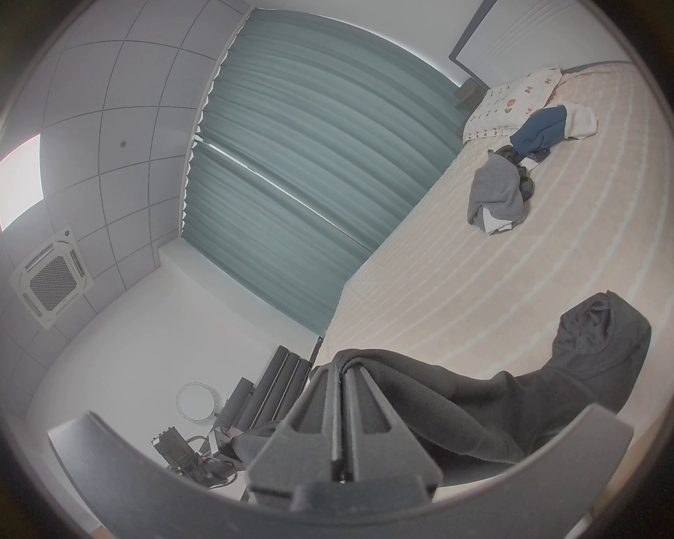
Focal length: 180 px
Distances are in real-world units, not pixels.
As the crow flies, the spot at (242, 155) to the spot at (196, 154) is 0.80 meters.
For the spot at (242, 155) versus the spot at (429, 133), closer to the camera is the spot at (429, 133).
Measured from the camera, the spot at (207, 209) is 2.06 meters away.
